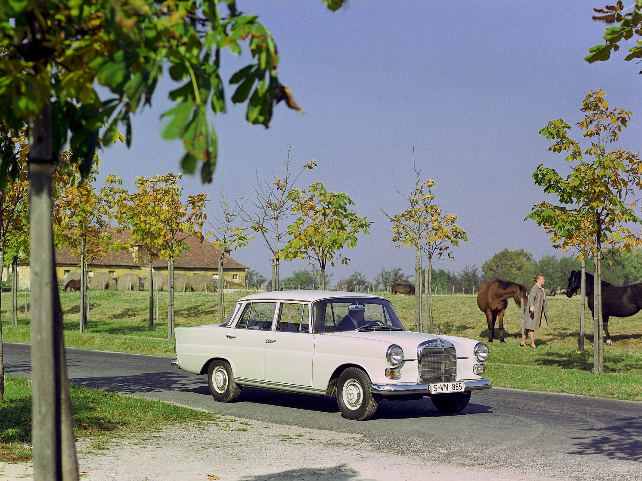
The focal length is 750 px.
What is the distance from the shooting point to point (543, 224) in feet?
57.2

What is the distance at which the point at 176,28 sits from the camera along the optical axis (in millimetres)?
3567

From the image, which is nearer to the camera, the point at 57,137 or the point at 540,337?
the point at 57,137

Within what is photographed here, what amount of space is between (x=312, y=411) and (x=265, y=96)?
898cm

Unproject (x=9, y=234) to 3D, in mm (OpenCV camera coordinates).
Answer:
(-8734, -163, 21025)

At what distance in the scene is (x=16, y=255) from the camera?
2865 cm

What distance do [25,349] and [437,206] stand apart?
45.8 feet

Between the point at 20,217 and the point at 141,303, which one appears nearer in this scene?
the point at 20,217

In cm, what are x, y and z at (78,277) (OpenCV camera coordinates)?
(-2455, 377, 7590)

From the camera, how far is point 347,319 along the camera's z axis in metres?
12.0

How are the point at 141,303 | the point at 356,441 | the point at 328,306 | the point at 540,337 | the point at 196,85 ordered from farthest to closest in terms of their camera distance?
the point at 141,303, the point at 540,337, the point at 328,306, the point at 356,441, the point at 196,85

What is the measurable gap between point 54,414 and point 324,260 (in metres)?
19.3

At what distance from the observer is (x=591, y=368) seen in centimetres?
1865

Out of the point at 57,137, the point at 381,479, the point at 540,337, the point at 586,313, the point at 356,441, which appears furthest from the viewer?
the point at 586,313

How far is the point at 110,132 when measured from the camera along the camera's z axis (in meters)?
3.90

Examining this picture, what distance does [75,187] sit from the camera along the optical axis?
45.8 feet

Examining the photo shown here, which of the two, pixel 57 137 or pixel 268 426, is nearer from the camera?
pixel 57 137

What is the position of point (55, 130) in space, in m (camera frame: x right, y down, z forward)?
(-1.53, -0.64, 4.33)

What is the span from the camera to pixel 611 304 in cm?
2526

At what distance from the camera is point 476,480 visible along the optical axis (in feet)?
23.8

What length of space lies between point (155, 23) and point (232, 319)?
386 inches

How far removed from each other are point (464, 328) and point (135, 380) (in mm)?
17518

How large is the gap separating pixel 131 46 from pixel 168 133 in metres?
0.53
